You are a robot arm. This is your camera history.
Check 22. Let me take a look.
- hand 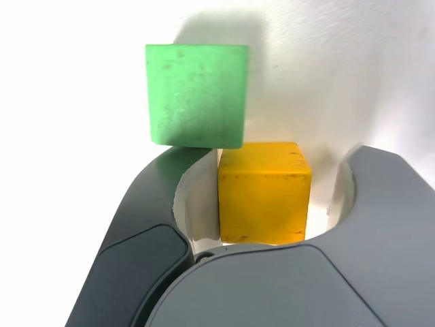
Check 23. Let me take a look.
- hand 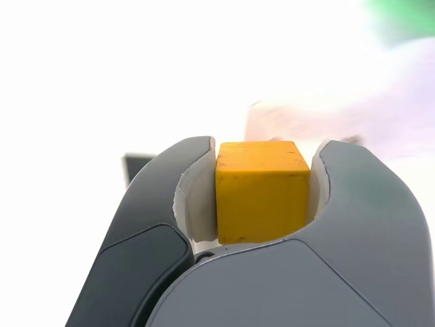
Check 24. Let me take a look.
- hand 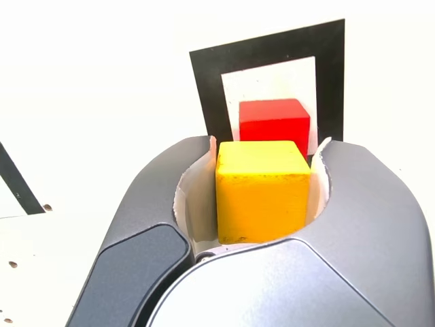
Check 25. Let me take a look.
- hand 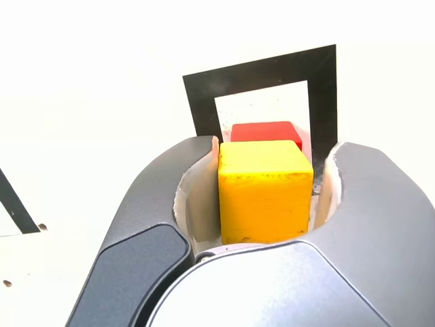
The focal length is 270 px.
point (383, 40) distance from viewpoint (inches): 6
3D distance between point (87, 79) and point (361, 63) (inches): 7
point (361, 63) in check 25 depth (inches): 6
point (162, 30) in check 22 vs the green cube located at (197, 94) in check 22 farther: point (162, 30) in check 22
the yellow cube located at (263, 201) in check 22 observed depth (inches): 4
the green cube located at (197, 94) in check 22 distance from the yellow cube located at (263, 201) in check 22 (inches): 2
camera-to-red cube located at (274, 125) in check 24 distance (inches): 6
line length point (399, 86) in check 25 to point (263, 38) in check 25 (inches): 4
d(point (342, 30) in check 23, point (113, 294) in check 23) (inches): 7
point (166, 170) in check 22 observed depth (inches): 4
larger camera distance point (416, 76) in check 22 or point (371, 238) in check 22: point (416, 76) in check 22
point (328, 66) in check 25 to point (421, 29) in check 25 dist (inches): 2
